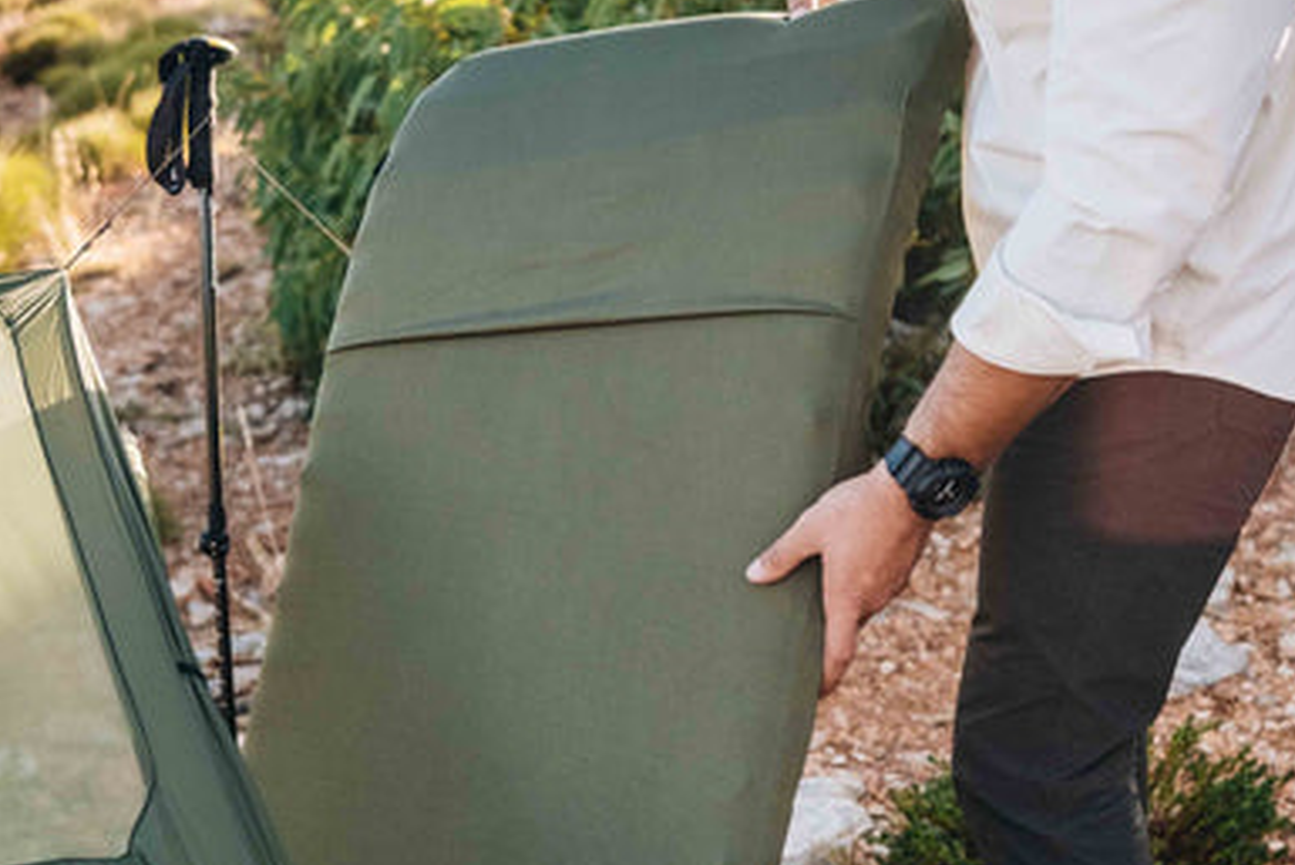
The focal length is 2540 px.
Question: closer one? the trekking pole at pixel (176, 173) / the shirt cuff at pixel (1041, 331)
Answer: shirt cuff

Question: Estimate depth: the folded sleeping mat at pixel (583, 587). I need it in m. Digits only.
Answer: 2.23

Question: Which one is closer up, the dark grey trousers at pixel (1081, 752) or the bush at pixel (1182, 839)?
Answer: dark grey trousers

Question: For my depth test, please say which of the point at (1215, 31) and the point at (708, 318) is the farther object.
Answer: point at (708, 318)

Question: Work out how far the point at (896, 8) is from the camera's viewpoint. I need it in m. Digits only.
Answer: 2.18

